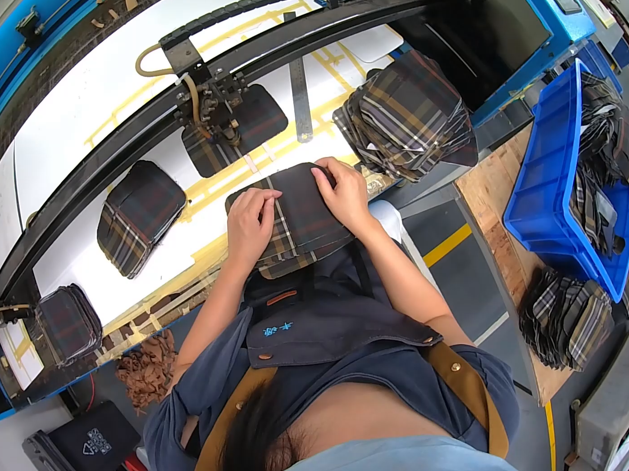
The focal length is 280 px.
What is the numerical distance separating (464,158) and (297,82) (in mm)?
368

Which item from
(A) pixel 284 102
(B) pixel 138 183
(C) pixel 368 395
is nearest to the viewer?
(C) pixel 368 395

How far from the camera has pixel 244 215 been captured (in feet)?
1.380

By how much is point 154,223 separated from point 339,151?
36.0 centimetres

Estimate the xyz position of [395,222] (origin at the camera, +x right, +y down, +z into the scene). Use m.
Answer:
(0.227, -0.036, 0.751)

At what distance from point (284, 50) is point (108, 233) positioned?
45.8 centimetres

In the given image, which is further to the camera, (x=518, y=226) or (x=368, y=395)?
(x=518, y=226)

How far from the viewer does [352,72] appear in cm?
49.5

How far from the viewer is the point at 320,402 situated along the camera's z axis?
22.9 cm

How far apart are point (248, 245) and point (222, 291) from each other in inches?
3.54

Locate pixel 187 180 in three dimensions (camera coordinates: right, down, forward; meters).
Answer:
(-0.241, -0.103, 0.479)

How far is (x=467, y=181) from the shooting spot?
518 millimetres

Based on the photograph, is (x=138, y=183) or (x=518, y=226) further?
(x=518, y=226)

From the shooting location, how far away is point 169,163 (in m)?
0.482

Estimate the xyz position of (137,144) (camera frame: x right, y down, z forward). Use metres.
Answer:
(-0.261, -0.131, 0.331)

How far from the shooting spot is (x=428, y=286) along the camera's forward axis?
1.423 feet

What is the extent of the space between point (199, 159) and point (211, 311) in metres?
0.281

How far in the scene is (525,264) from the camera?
51.6cm

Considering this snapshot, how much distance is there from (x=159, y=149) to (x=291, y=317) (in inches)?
16.67

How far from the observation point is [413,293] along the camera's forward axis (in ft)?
1.392

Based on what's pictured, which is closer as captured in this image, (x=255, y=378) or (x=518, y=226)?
(x=255, y=378)

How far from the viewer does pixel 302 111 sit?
19.32 inches

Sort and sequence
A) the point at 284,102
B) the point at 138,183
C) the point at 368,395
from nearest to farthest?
the point at 368,395 → the point at 138,183 → the point at 284,102
